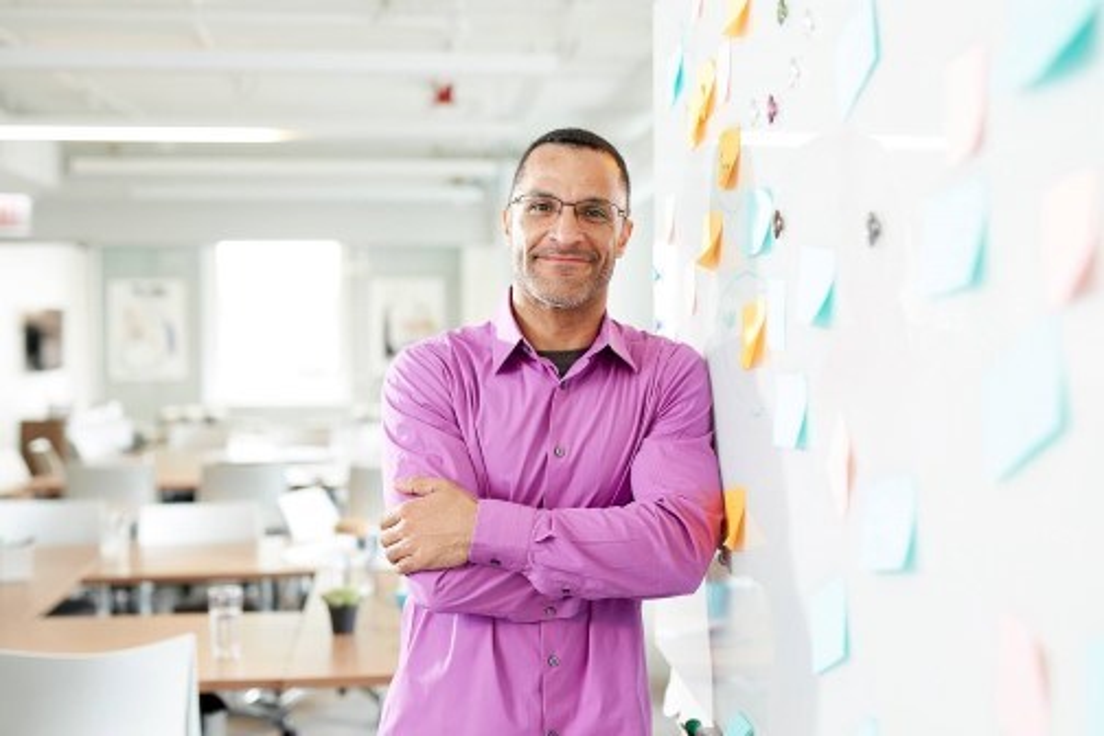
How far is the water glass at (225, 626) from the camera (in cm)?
320.7
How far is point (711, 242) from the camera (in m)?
1.814
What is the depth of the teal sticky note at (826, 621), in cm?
127.7
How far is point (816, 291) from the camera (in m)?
1.299
